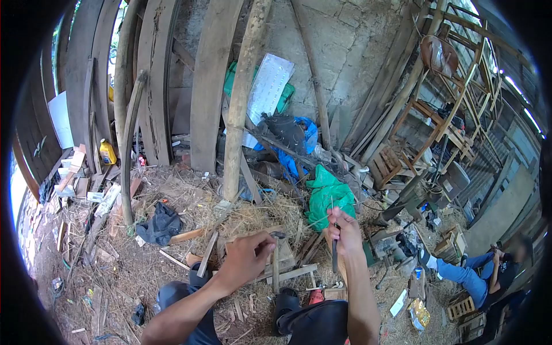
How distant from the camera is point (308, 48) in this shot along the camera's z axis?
2.967 feet

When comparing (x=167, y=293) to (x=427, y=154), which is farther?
(x=427, y=154)

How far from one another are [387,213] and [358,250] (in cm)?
72.8

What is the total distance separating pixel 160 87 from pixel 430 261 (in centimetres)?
226.5

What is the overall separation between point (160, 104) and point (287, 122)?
764mm

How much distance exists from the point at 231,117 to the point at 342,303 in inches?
31.66

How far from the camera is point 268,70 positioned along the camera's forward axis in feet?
3.448

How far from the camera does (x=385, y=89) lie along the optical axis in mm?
1230

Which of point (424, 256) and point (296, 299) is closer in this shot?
point (296, 299)

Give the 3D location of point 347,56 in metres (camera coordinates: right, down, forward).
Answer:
(0.505, -0.942, 1.078)

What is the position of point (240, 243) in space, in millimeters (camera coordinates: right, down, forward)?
(-71, 109, 274)

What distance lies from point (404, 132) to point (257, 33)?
193.7cm

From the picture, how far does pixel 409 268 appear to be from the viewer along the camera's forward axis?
90.2 cm

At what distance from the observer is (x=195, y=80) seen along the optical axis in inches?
28.82

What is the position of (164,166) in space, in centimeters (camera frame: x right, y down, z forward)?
(-78.2, -7.0, 98.6)

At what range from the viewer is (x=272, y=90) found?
1.107 m

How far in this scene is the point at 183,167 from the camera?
1033 millimetres

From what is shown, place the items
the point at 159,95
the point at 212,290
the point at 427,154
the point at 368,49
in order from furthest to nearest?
the point at 427,154 > the point at 368,49 > the point at 159,95 > the point at 212,290

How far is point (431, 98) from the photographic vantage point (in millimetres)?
1387

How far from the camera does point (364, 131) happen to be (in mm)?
1520

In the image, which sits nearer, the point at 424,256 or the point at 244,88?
the point at 244,88

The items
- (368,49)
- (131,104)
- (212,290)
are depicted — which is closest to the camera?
(212,290)

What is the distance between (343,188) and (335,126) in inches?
26.93
